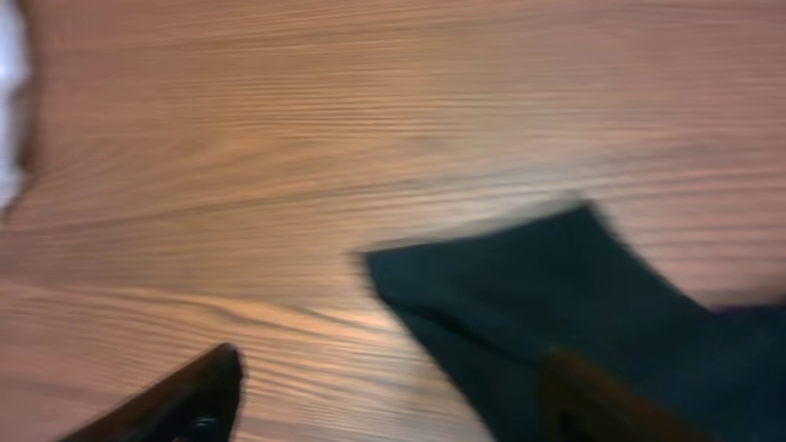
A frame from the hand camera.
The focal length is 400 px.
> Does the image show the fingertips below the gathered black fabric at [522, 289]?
Yes.
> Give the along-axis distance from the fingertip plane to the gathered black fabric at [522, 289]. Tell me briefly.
0.129 m forward.
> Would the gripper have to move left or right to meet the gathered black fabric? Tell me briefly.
Right, no doubt.
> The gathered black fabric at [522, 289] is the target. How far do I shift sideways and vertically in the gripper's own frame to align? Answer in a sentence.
You'd move 0.079 m right and 0.066 m down.
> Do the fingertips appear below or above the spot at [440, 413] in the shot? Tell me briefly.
The fingertips appear above the spot at [440, 413] in the shot.
